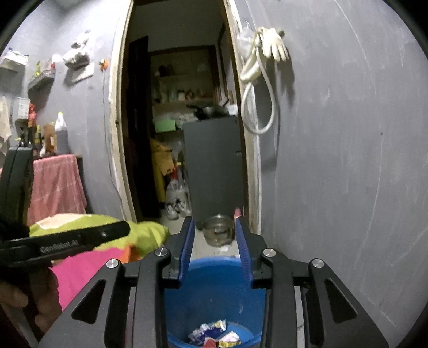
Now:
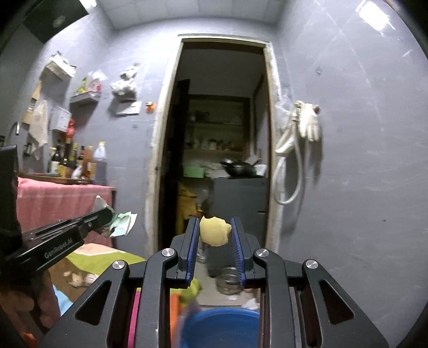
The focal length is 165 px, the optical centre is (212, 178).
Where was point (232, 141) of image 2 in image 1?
[201, 88]
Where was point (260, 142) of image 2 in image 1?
[230, 84]
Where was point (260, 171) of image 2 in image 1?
[233, 111]
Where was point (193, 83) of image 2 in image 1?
[151, 40]
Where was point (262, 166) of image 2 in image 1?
[234, 107]
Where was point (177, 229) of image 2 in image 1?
[157, 186]
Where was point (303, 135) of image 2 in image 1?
[268, 56]
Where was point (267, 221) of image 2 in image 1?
[244, 157]
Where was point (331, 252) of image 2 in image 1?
[321, 180]
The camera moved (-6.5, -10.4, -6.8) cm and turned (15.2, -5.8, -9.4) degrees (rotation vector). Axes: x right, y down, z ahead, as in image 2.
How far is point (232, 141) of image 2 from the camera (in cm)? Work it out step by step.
Same point in image 1: (201, 88)
Lens distortion: too large to triangulate
Depth ≈ 217.6 cm
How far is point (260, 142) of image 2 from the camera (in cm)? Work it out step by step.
Same point in image 1: (230, 84)
Lens distortion: too large to triangulate
Depth ≈ 177.5 cm
